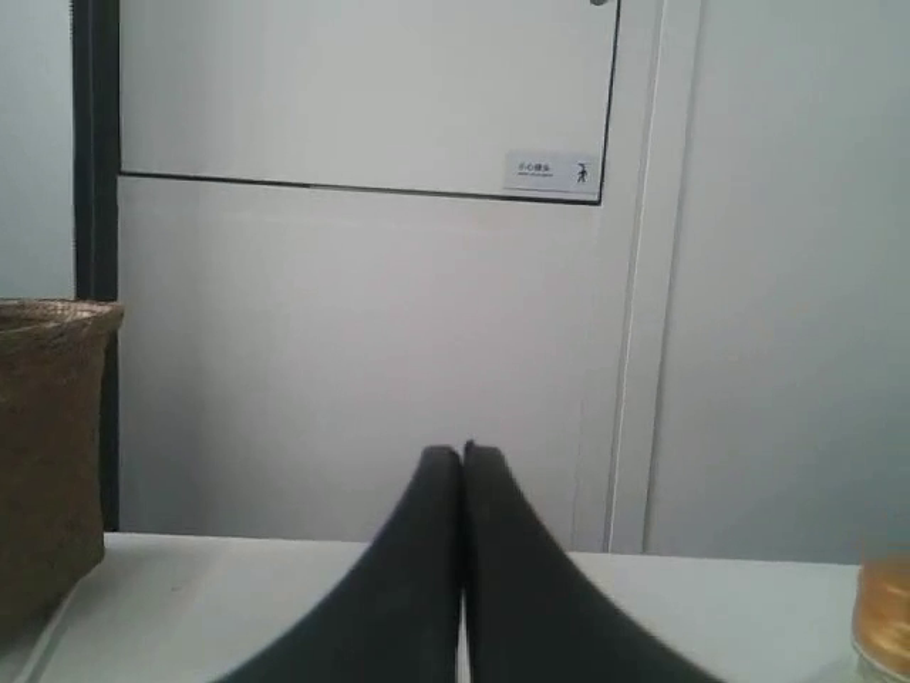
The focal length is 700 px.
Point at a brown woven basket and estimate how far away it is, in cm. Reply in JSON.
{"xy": [41, 454], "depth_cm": 54.1}
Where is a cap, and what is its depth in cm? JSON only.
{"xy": [887, 616], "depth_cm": 41.5}
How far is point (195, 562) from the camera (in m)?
0.68
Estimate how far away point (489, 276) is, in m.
1.16
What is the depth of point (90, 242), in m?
1.09
